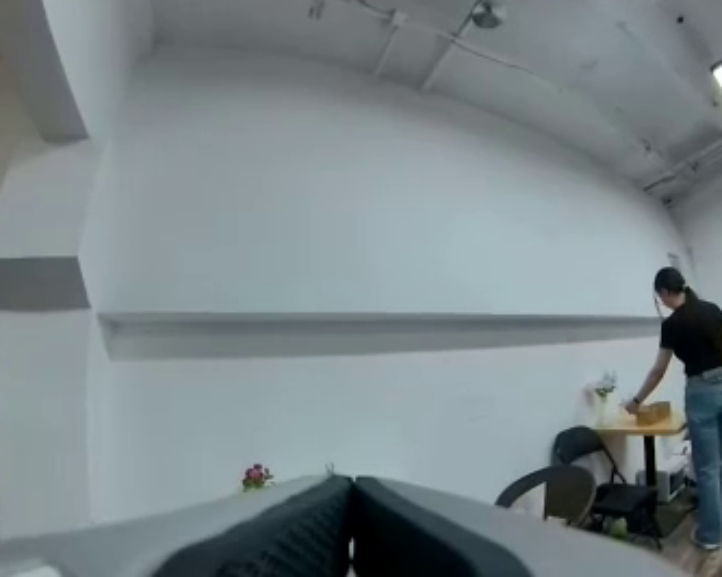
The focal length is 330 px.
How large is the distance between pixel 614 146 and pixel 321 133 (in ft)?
9.865

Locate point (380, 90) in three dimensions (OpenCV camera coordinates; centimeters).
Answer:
(12.8, -128.5, 195.8)

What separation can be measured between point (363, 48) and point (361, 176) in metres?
0.955

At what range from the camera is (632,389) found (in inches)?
86.43

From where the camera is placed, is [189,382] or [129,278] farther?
[189,382]

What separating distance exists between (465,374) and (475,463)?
18.42 inches

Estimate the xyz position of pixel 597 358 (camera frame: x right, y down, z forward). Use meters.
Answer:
(1.774, 0.502, 2.111)

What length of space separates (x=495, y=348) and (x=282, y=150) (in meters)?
1.547

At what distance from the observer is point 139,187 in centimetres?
120.7

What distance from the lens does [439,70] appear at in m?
1.934

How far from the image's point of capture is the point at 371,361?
1481 mm

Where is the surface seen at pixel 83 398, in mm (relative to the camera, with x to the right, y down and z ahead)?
(-933, 353, 859)

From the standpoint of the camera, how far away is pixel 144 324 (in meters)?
1.179

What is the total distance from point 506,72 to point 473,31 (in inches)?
14.60

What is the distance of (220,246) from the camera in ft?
4.096

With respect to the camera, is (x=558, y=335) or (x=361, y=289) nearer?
(x=361, y=289)

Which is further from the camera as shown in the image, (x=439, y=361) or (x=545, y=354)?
(x=545, y=354)

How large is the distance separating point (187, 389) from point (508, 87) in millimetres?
2806

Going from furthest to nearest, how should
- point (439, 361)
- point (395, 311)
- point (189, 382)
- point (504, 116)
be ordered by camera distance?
point (504, 116) → point (439, 361) → point (395, 311) → point (189, 382)

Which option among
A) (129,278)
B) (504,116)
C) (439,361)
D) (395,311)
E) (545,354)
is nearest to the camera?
(129,278)

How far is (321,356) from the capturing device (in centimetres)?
140.5

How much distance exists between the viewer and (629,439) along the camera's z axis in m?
2.032

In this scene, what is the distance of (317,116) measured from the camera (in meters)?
1.683
